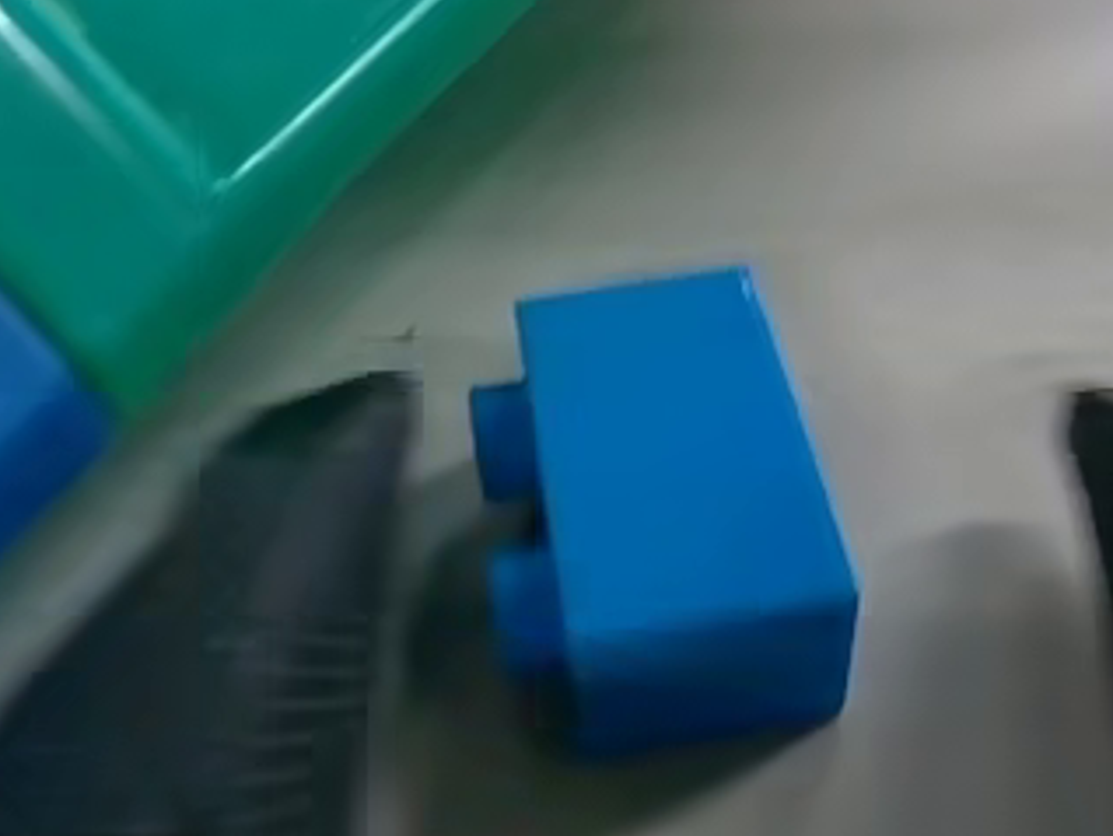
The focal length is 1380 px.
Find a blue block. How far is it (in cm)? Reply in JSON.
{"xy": [684, 596], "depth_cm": 8.8}
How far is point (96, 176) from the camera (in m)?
0.08
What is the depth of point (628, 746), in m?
0.10
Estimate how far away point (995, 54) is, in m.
0.15
